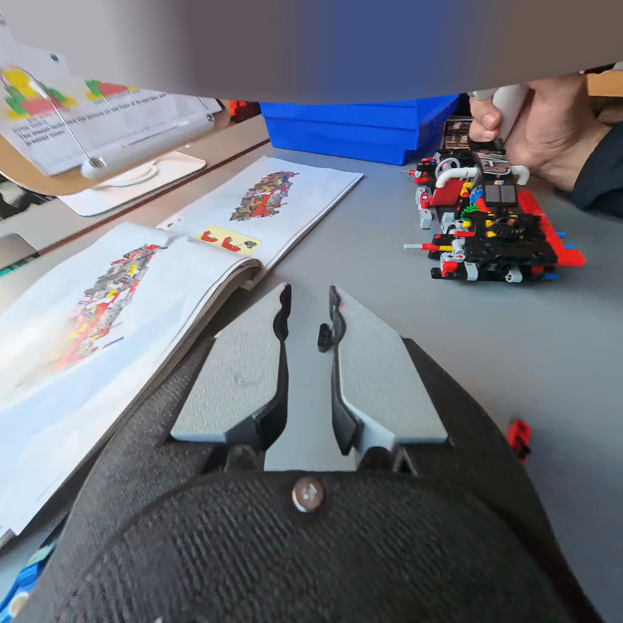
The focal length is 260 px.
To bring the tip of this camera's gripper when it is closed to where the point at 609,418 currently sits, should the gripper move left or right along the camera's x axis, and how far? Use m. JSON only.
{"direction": "right", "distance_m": 0.178}

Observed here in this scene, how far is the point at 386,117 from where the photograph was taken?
364 mm

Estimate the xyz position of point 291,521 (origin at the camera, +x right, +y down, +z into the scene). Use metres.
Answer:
(-0.003, 0.037, 0.046)

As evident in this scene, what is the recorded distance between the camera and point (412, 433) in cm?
6.4

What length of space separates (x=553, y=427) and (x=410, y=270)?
15.4 cm

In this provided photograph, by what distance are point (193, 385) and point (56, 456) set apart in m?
0.15

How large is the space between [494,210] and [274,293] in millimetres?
207

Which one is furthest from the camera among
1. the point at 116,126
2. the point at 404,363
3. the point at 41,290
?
the point at 116,126

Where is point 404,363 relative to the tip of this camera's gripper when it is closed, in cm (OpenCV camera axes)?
(3.0, 3.2, -6.8)

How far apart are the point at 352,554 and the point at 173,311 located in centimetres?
20.0

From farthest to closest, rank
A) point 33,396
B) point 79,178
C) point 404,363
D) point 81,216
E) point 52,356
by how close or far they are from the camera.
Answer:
1. point 81,216
2. point 79,178
3. point 52,356
4. point 33,396
5. point 404,363

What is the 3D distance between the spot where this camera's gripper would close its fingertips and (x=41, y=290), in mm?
276

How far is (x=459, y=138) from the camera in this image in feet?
1.49

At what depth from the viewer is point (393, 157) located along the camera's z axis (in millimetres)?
401

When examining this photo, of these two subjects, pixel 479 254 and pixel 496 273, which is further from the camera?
pixel 496 273

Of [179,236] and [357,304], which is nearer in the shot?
[357,304]

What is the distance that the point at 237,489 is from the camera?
50 millimetres

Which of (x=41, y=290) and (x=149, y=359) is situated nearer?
(x=149, y=359)

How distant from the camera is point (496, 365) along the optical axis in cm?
18.4

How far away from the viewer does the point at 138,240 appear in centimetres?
28.0

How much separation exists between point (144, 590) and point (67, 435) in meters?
0.18

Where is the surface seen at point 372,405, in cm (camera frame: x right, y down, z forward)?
(1.7, 2.5, 7.1)

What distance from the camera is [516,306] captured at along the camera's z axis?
21.5 centimetres

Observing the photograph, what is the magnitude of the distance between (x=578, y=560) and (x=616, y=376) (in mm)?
117

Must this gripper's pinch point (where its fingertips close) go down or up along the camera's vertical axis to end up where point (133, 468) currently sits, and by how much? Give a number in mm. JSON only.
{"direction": "down", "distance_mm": 49}

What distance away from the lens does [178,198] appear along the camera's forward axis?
40.2 cm

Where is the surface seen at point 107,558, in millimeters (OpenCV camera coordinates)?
(-33, 40, 42)
